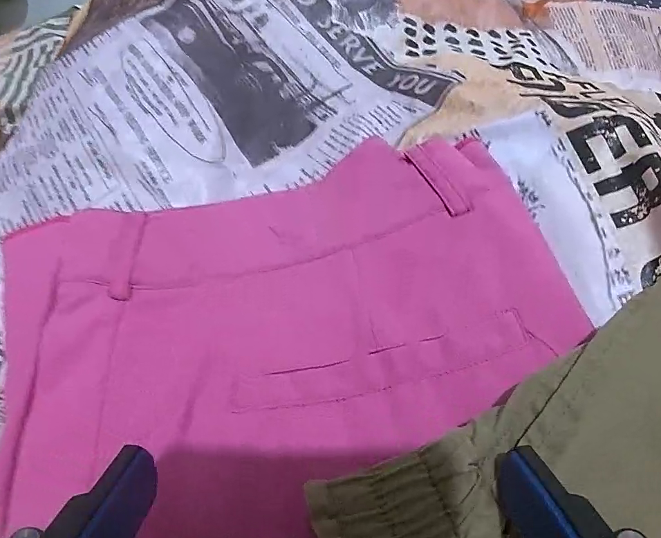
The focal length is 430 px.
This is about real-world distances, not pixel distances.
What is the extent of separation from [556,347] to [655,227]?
8.1 cm

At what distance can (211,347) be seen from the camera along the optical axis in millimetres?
157

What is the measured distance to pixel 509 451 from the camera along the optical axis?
0.312 feet

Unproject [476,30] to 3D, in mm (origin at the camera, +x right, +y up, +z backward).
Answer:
(117, 200, -296)

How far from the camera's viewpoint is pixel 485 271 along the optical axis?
0.158 metres

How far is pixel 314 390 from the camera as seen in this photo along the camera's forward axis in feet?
0.479

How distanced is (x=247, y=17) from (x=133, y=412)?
0.933 feet

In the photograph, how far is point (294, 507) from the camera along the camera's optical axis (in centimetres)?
12.3

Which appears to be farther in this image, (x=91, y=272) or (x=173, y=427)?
(x=91, y=272)

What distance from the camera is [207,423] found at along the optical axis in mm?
139

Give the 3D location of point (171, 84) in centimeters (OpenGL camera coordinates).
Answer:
(-10.0, 12.1, -24.2)

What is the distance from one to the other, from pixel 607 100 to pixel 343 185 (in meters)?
0.176

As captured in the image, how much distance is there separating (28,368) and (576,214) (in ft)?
0.831

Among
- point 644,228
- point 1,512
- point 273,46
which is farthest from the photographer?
point 273,46

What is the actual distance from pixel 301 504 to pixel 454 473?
5.4cm

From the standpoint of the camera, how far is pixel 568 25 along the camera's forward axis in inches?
11.47

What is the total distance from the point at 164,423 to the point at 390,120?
0.688 feet

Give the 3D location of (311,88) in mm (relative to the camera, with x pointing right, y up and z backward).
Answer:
(-13, 126, -278)

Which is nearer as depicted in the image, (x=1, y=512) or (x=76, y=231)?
(x=1, y=512)

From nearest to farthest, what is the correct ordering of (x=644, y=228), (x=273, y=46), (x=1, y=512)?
(x=1, y=512), (x=644, y=228), (x=273, y=46)

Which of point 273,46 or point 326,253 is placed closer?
point 326,253

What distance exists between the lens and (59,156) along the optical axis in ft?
0.702

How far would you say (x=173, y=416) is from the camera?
139mm
